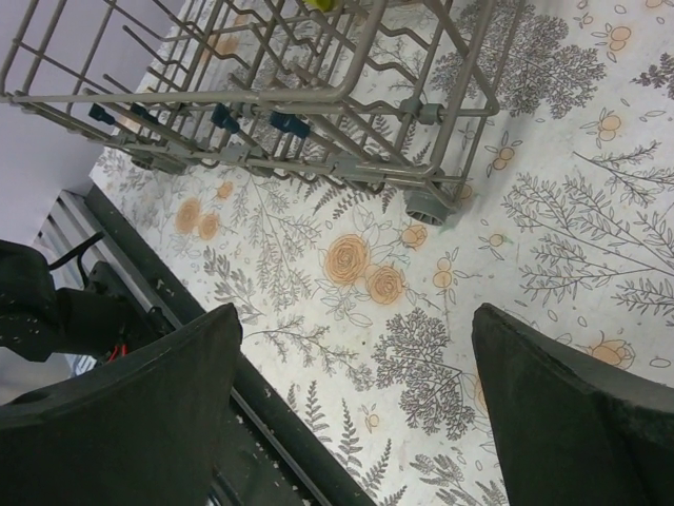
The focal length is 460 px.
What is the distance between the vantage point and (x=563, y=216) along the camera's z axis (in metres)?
0.260

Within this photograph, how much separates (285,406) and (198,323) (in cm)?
23.9

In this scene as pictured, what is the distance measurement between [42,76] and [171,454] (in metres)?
0.675

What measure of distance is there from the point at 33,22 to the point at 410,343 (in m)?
0.611

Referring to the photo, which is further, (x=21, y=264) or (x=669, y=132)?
(x=21, y=264)

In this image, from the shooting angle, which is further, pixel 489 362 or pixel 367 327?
pixel 367 327

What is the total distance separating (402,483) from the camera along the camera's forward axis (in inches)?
10.68

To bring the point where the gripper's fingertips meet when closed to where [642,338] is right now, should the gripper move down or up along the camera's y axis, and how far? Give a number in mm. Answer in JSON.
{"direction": "down", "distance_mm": 23}

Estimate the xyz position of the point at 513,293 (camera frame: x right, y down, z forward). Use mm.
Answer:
(104, 24, 264)

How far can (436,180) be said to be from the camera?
269mm

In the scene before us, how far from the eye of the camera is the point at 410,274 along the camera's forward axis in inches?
12.13

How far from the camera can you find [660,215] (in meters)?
0.231

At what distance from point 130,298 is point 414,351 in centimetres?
33.0

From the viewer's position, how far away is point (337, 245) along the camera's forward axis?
13.89 inches

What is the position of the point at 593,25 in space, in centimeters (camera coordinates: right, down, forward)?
(16.3, -14.4, 28.1)

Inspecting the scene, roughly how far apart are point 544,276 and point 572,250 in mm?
21

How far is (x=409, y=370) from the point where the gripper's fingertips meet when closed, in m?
0.157

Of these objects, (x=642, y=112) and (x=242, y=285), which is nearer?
(x=642, y=112)

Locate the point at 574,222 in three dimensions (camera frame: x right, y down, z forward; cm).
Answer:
(13.6, -1.7, 25.5)

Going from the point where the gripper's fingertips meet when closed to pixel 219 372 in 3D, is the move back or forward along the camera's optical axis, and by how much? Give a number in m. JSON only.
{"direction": "back", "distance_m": 0.020}

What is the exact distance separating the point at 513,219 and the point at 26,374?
611mm

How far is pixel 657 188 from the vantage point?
0.771 feet

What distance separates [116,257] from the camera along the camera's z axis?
53.1cm

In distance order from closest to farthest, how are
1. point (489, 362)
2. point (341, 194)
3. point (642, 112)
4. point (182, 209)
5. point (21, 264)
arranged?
point (489, 362)
point (642, 112)
point (341, 194)
point (21, 264)
point (182, 209)

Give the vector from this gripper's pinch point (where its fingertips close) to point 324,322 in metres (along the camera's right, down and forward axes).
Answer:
(-0.015, 0.031, 0.190)

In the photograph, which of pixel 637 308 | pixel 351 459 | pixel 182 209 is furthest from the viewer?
pixel 182 209

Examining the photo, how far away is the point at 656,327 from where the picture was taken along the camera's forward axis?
0.716 feet
